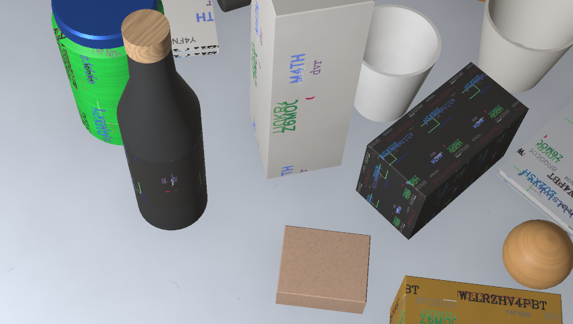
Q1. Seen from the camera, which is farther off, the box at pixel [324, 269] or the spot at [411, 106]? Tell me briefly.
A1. the spot at [411, 106]

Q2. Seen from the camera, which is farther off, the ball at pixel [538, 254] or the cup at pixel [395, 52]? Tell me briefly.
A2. the cup

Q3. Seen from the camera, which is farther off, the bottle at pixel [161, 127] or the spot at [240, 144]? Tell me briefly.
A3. the spot at [240, 144]

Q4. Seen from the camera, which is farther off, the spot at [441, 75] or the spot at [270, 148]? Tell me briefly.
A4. the spot at [441, 75]

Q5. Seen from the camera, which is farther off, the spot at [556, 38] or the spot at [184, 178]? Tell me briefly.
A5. the spot at [556, 38]

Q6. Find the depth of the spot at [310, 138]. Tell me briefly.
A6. About 68.3 centimeters from the camera.

